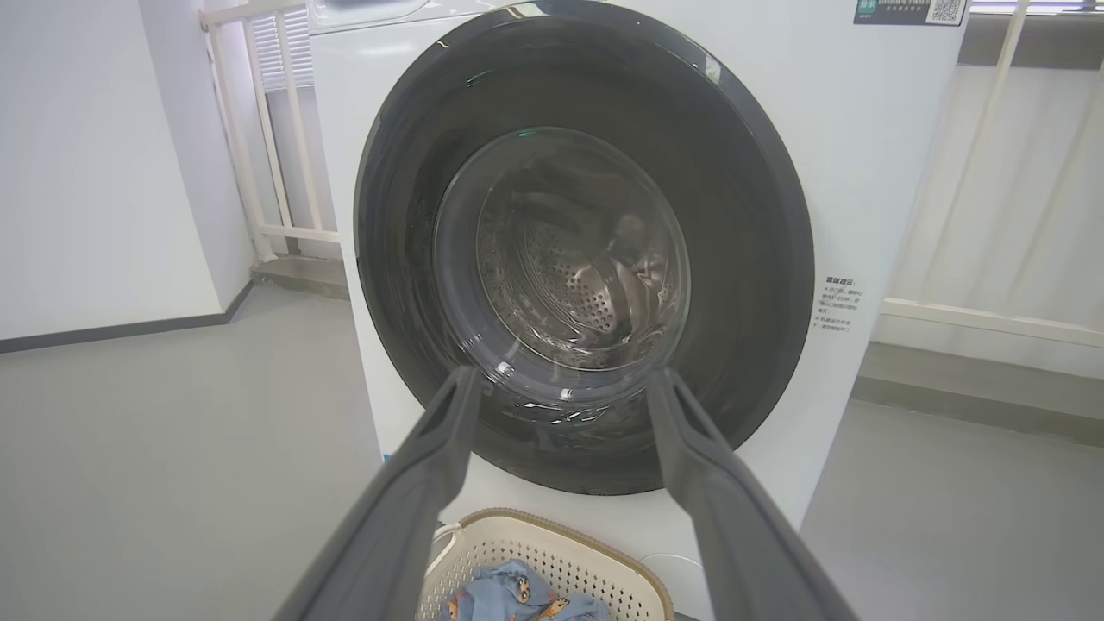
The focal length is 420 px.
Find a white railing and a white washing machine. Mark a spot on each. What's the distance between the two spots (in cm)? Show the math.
White railing: at (918, 309), depth ≈ 110.4 cm
White washing machine: at (626, 166), depth ≈ 36.9 cm
Offset in the image plane ≈ 92.2 cm
Depth offset = 110.4 − 36.9 = 73.5 cm
Straight-line distance = √(offset in the image plane² + depth offset²) = √(92.2² + 73.5²) = 117.9 cm
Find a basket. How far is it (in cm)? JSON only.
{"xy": [496, 536], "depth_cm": 58.3}
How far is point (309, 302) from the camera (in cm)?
173.6
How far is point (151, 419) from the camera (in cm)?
99.7
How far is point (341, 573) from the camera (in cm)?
5.8
